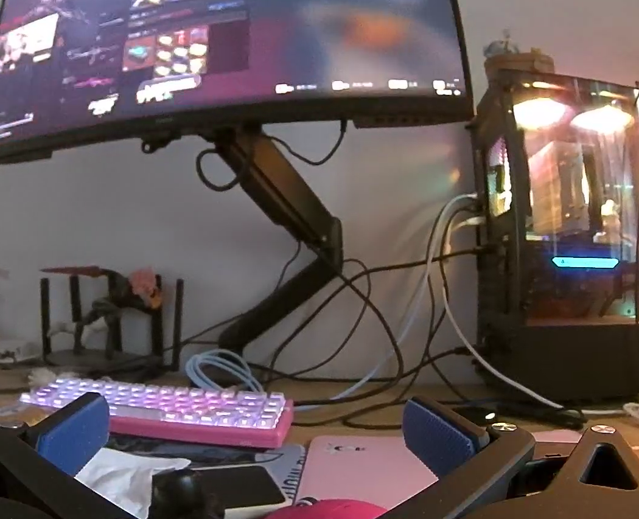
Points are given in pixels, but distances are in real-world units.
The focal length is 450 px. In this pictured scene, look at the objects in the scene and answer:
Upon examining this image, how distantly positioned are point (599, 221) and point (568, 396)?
245 mm

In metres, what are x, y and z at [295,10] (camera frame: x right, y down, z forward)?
(-0.017, -0.262, 0.427)

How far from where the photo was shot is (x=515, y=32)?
0.750 m

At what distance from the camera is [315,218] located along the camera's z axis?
2.224ft

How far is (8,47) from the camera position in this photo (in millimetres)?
475

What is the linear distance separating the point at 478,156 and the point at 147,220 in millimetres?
584

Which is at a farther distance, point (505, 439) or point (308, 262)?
point (308, 262)

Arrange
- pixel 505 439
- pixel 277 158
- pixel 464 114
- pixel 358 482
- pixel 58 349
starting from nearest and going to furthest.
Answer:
pixel 505 439, pixel 358 482, pixel 464 114, pixel 277 158, pixel 58 349

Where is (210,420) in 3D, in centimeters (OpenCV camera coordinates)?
(-10.4, 15.7, 41.6)

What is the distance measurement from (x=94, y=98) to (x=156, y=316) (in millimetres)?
427

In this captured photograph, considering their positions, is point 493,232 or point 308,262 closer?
point 493,232

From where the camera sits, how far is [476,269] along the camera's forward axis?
725 millimetres

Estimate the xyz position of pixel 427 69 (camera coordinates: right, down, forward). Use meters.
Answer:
(0.108, -0.183, 0.407)

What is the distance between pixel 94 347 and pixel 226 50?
577 mm

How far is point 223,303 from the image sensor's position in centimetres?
76.3

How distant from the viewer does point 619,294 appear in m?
0.561

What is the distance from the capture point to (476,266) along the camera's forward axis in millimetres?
725

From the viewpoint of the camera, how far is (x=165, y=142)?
486mm

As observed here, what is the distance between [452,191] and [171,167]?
495 millimetres

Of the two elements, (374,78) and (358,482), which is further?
(374,78)

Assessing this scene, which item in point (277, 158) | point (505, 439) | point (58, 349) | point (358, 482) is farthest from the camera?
point (58, 349)

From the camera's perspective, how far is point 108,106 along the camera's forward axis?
0.449 metres

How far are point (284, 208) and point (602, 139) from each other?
0.502 metres
